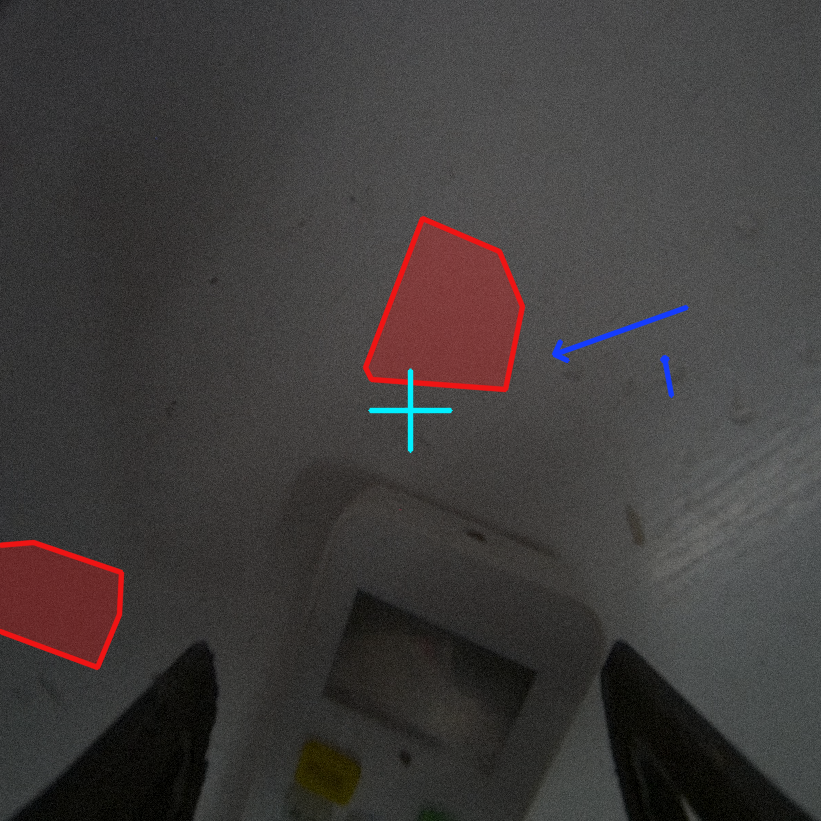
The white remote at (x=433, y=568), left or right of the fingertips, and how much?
right by 0.006 metres
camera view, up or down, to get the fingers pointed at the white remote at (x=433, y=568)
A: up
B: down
A: up
